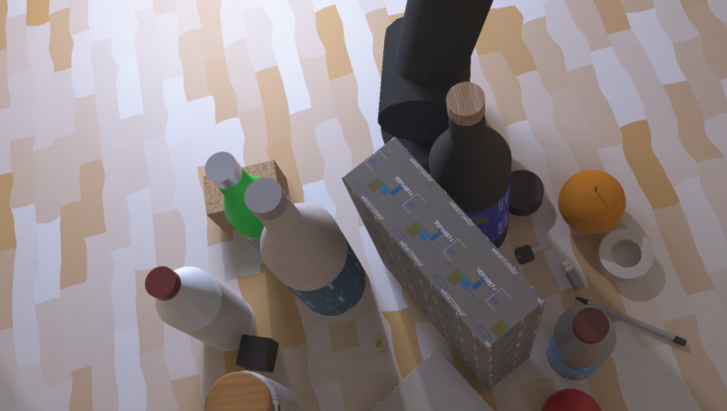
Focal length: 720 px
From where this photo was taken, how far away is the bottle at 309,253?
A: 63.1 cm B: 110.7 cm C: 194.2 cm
A
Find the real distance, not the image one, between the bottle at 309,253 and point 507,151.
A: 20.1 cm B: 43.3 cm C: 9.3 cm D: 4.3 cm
A
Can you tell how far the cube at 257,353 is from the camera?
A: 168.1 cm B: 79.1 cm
B
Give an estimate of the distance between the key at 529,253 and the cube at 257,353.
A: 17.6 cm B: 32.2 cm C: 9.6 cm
B
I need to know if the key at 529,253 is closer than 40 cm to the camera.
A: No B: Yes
A
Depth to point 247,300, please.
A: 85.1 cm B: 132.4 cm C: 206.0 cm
A
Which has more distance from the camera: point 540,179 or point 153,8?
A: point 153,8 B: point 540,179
A
